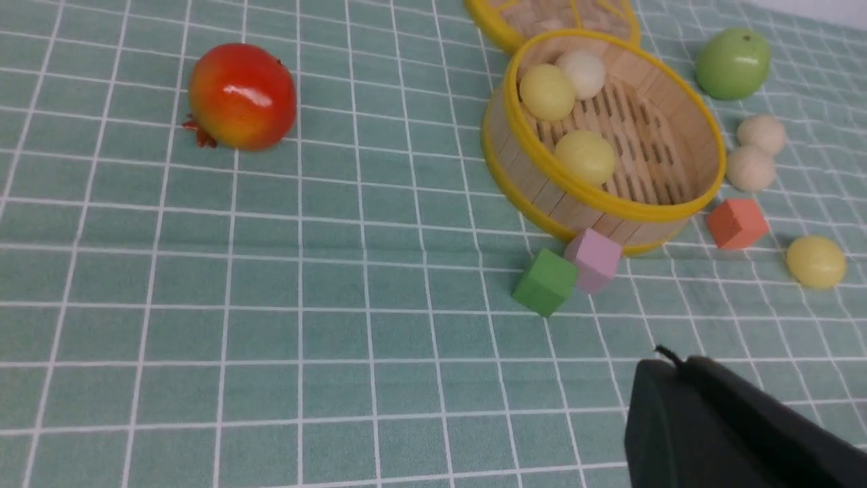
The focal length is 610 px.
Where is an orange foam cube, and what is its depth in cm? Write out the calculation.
Position in the image: (735, 222)
Edges: (712, 236), (761, 211)
Apparent size = sqrt((761 - 712)**2 + (236 - 211)**2) = 55 px
Real size ~ 5.0 cm
Depth = focal length * real size / apparent size = 610 * 5.0 / 55 = 55.5 cm
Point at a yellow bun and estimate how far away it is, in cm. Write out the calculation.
Position in the image: (546, 90)
Edges: (526, 72), (568, 114)
Apparent size = sqrt((568 - 526)**2 + (114 - 72)**2) = 59 px
Real size ~ 5.4 cm
Depth = focal length * real size / apparent size = 610 * 5.4 / 59 = 55.8 cm
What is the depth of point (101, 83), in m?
0.477
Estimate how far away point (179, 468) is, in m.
0.345
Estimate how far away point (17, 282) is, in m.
0.374
